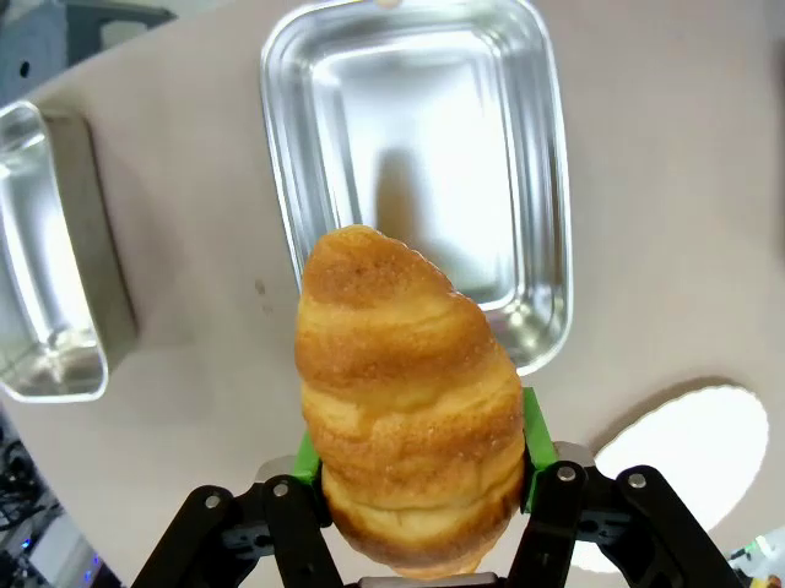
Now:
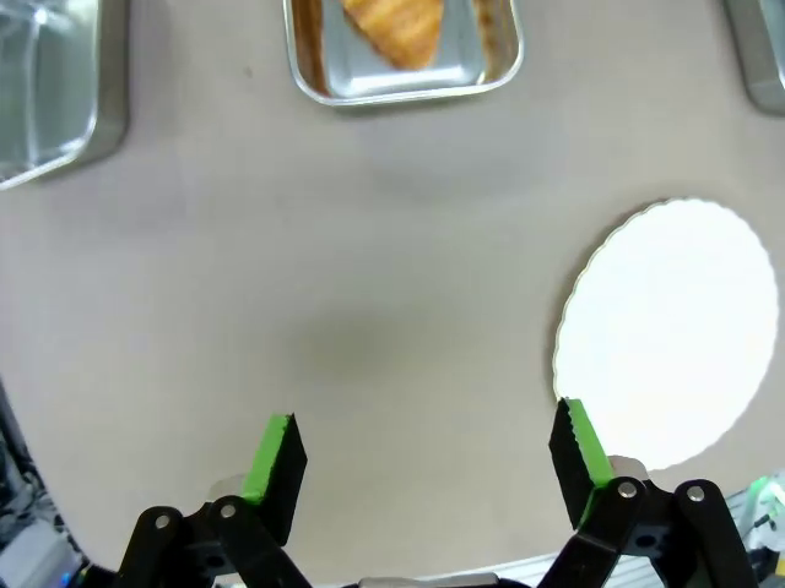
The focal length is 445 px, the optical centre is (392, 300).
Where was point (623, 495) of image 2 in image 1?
on the gripper
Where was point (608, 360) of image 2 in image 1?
hidden
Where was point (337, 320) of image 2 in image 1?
hidden
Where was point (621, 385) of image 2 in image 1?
hidden
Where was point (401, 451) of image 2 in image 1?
hidden
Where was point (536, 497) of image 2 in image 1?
out of view
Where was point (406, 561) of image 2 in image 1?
out of view
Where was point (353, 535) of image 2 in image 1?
out of view
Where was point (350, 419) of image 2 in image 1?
hidden
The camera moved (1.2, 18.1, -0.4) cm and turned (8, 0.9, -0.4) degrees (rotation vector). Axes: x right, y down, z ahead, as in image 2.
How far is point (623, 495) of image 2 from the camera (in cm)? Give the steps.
In image 1: it moves with the camera, so can't triangulate
Depth: about 8.6 cm
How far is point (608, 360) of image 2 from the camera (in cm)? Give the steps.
In image 1: hidden, so can't triangulate
Depth: about 29.8 cm
